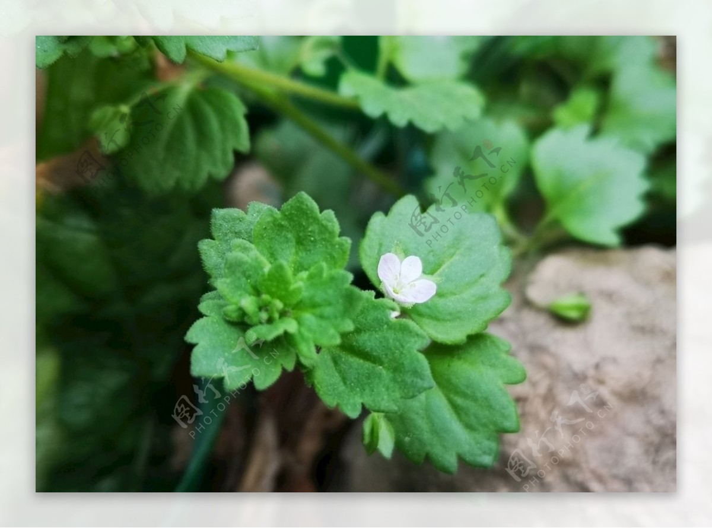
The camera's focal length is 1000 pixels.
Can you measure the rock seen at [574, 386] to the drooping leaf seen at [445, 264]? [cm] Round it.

3 centimeters

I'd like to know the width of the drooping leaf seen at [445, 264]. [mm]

16 millimeters

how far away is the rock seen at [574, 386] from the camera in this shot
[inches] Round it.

5 inches

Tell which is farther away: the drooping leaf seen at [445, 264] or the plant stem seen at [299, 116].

the plant stem

